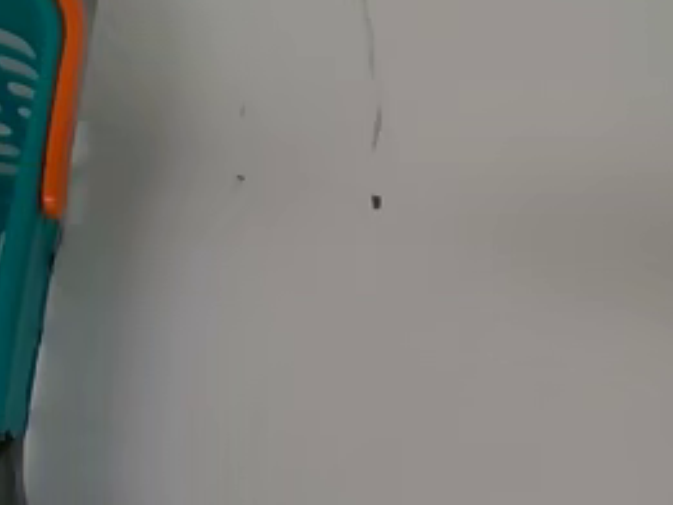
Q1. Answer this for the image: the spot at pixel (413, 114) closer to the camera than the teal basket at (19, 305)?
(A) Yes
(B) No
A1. B

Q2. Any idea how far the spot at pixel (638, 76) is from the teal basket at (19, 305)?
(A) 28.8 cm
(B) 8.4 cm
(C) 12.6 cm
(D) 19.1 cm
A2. A

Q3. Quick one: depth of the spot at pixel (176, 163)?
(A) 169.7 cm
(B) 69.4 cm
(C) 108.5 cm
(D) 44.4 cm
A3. D

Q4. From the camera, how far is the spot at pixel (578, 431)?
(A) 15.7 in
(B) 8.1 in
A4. A

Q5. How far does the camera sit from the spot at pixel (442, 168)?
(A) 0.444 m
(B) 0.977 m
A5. A

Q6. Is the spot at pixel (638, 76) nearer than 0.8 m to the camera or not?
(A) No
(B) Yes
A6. B

